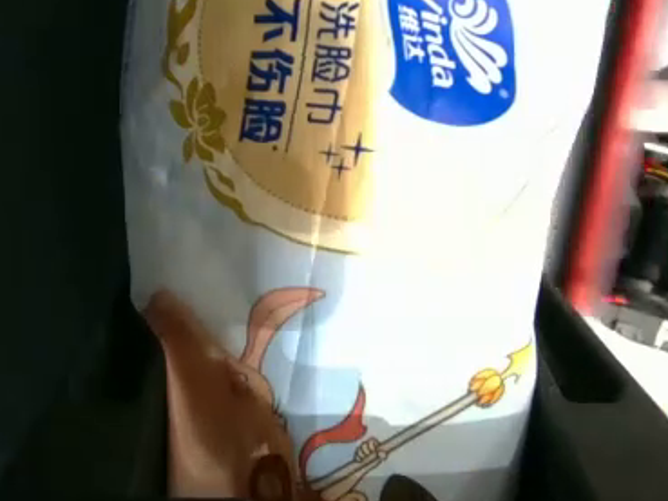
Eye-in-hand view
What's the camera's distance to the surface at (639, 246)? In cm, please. Roughly 101.7 centimetres from the viewpoint.
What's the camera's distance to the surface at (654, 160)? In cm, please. Roughly 104.2 centimetres from the viewpoint.
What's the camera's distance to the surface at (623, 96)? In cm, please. Roughly 21.1 centimetres from the viewpoint.
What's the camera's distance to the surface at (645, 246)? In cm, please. Roughly 101.4 centimetres from the viewpoint.
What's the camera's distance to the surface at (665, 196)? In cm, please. Roughly 101.1 centimetres from the viewpoint.
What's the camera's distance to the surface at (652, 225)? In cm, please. Roughly 100.9 centimetres from the viewpoint.
